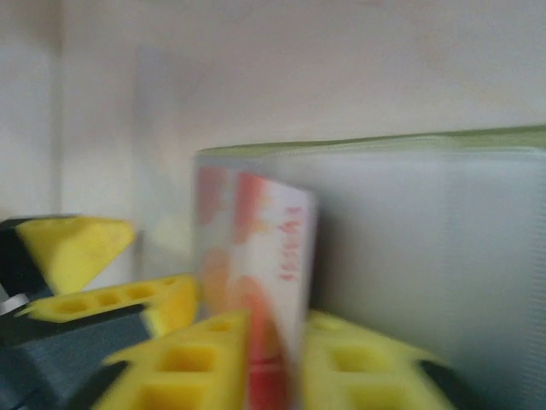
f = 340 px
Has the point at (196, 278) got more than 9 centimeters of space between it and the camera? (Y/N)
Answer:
Y
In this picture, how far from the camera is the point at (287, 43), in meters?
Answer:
Around 0.118 meters.
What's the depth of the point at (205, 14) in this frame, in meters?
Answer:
The point at (205, 14) sits about 0.164 meters away.
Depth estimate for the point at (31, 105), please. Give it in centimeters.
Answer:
54.9 centimeters or so.
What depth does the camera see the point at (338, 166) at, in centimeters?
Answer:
The point at (338, 166) sits about 9.8 centimeters away.
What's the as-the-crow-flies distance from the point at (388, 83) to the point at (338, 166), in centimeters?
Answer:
About 2.6 centimeters, straight-line.
